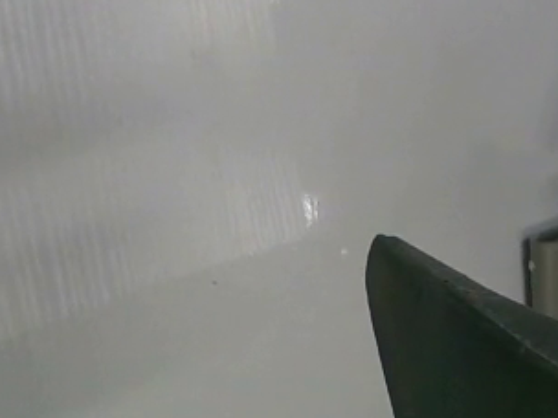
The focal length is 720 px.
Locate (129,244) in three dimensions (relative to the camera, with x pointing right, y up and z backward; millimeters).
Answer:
(-65, -16, -310)

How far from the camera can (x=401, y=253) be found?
0.433 feet

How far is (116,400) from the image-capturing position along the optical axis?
0.313 m

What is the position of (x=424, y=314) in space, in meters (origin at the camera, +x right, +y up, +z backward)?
(0.022, -0.016, -0.117)

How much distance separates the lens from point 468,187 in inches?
17.41

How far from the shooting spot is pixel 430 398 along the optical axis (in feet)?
0.381

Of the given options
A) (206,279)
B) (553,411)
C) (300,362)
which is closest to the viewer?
(553,411)

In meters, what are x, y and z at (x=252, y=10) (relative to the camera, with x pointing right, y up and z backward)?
(-0.013, 0.095, -0.338)

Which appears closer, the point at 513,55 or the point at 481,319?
the point at 481,319

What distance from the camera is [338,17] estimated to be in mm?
370

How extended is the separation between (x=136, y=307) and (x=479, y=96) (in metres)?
0.247

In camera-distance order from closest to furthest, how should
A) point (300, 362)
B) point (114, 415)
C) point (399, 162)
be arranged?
point (114, 415)
point (300, 362)
point (399, 162)

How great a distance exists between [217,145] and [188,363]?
10.2cm

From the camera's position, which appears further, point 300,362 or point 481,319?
point 300,362

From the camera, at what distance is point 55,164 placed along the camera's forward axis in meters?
0.285

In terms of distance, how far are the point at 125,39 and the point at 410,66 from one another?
173 millimetres

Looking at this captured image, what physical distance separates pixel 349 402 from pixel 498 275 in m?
0.133

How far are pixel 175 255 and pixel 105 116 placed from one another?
0.233 feet

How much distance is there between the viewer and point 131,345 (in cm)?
31.5

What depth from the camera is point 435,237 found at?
42.8 centimetres

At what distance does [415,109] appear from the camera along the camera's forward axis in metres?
0.410

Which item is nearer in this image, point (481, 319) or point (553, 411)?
point (553, 411)

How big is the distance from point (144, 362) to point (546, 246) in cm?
27.3
